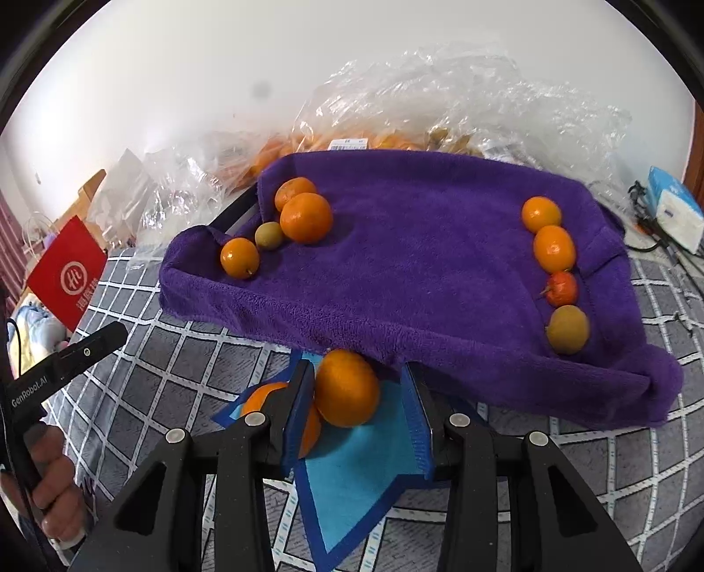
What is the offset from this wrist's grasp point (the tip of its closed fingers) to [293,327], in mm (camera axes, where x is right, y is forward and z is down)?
(-34, 8, -22)

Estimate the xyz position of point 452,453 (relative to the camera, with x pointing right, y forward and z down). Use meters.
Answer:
(0.028, 0.066, 0.045)

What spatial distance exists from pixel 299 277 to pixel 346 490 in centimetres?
14.1

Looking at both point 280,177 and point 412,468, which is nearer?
point 412,468

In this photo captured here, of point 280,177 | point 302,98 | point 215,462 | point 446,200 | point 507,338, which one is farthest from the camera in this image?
point 302,98

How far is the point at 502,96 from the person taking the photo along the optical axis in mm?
223

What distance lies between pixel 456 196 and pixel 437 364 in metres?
0.179

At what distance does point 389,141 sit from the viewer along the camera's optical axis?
0.275 m

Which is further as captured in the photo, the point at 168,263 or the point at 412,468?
the point at 168,263

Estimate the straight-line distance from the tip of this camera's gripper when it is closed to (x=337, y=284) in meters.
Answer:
0.071

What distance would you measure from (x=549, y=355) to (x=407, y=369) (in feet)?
0.279

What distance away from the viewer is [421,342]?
0.109 m

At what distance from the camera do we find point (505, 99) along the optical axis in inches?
8.72

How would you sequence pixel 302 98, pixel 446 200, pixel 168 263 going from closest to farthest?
pixel 168 263 < pixel 446 200 < pixel 302 98

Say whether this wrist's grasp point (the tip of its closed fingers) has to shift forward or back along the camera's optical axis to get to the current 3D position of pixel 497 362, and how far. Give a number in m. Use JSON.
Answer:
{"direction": "back", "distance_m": 0.031}

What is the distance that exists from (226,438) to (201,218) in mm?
281

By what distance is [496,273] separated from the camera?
16.2 centimetres

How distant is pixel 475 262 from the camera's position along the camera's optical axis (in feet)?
0.564

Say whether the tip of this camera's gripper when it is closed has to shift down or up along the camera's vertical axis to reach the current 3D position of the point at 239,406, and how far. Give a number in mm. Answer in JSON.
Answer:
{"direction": "down", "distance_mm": 26}

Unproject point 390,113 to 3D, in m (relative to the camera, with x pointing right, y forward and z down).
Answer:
(0.042, 0.285, -0.236)

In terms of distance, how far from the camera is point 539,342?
12.6 centimetres

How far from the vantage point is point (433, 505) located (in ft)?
0.308

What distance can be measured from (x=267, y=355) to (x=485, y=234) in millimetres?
178

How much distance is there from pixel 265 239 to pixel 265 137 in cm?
21.8

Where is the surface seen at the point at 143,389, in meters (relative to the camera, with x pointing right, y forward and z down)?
(-0.164, 0.152, 0.069)

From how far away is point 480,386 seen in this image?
0.364 ft
